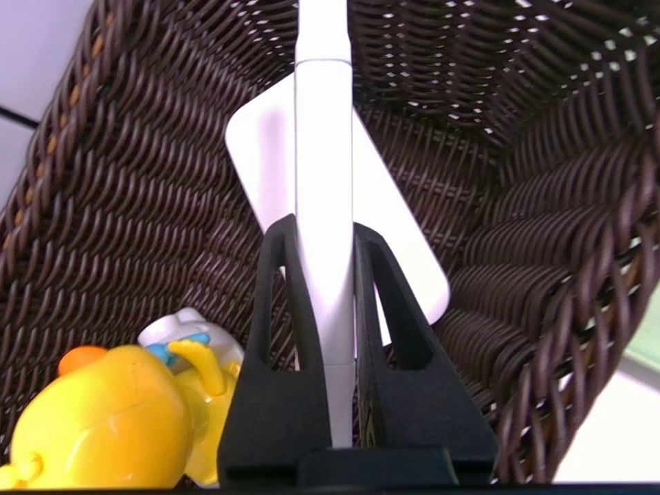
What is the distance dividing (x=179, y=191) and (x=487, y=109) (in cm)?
15.0

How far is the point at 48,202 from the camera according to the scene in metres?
0.16

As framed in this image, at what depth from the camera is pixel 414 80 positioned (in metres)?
0.20

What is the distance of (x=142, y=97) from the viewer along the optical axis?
18.2cm

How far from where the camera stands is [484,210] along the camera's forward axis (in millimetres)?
212

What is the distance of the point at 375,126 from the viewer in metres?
0.23

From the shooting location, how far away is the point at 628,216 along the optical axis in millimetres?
116

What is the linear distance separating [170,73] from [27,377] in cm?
15.2

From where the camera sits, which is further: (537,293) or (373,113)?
(373,113)

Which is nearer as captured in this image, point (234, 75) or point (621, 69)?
point (621, 69)

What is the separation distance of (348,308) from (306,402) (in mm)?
56

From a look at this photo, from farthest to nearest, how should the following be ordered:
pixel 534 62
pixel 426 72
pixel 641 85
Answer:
pixel 426 72
pixel 534 62
pixel 641 85

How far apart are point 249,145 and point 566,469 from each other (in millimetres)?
203

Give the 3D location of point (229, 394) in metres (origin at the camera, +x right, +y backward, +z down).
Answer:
(-0.042, -0.182, 0.061)

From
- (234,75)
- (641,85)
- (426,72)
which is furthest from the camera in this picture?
(234,75)

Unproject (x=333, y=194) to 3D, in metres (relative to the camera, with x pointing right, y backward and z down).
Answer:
(0.001, -0.153, -0.018)

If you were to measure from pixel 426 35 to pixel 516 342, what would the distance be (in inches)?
4.67

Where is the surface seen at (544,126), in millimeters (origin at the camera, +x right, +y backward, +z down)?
(81, -174, -46)

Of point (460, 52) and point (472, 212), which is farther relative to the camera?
point (472, 212)

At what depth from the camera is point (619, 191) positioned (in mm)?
126

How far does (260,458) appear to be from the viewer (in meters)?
0.09

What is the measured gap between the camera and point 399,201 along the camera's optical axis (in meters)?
0.19

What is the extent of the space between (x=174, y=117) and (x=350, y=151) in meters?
0.09
